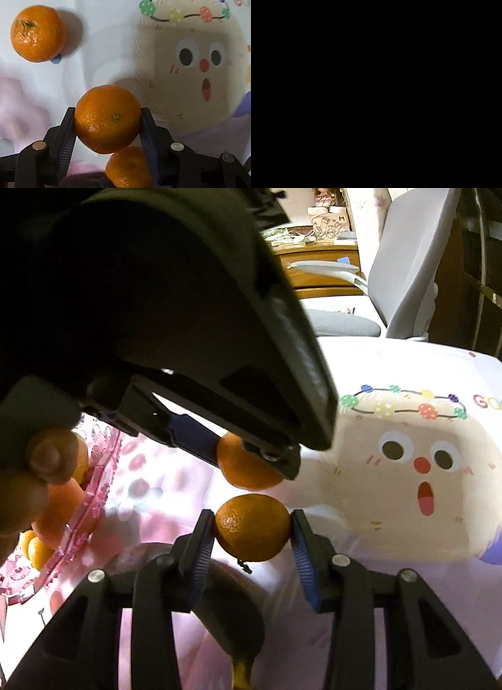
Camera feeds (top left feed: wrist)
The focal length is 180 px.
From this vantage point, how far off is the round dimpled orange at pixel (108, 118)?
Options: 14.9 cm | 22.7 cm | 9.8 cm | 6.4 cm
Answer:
9.8 cm
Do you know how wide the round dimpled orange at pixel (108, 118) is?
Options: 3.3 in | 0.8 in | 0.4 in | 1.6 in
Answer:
1.6 in
